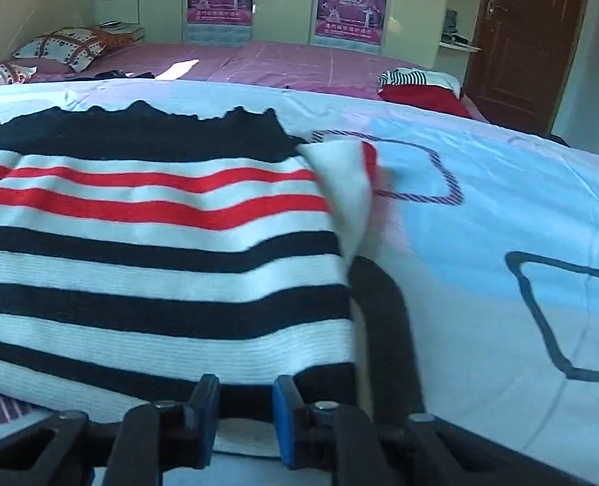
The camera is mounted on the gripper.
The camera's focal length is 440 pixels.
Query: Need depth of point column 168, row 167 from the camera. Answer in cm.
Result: Approx. 27.1 centimetres
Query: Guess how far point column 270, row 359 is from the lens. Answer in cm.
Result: Approx. 16.5 centimetres
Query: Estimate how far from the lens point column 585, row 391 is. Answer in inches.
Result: Approx. 7.2 inches
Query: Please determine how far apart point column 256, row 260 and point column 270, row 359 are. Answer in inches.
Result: Approx. 2.2 inches
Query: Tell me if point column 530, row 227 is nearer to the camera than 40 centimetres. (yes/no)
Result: Yes
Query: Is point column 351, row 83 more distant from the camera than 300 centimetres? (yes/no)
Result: No
